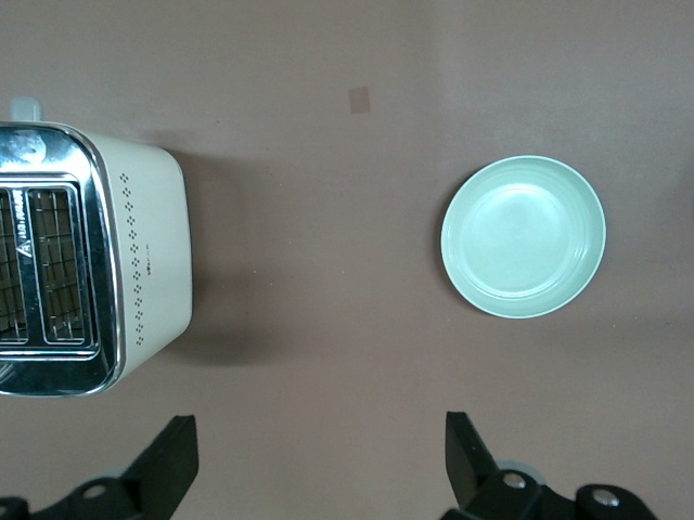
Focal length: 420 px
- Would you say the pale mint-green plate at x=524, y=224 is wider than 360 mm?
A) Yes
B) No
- B
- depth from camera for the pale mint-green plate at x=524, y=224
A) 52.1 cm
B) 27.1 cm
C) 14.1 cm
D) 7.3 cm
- A
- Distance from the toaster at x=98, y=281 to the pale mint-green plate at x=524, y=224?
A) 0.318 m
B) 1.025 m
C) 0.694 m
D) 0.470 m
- D
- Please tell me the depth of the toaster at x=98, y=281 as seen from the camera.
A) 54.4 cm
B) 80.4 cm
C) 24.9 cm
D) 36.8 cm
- D
